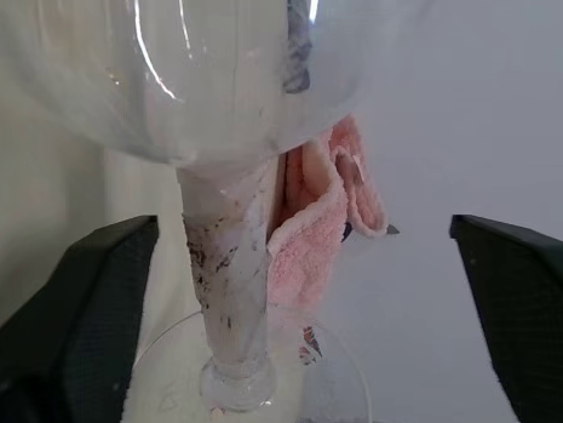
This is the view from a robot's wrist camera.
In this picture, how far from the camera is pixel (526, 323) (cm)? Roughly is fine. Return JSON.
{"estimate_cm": 8}

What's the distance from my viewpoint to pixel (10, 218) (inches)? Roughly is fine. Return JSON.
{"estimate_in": 3}

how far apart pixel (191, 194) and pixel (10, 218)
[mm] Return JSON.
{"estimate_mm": 36}

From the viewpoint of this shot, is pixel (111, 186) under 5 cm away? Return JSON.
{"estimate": false}

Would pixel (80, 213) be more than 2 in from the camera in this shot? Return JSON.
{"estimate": true}

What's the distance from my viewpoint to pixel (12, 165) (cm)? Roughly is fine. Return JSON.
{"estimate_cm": 9}

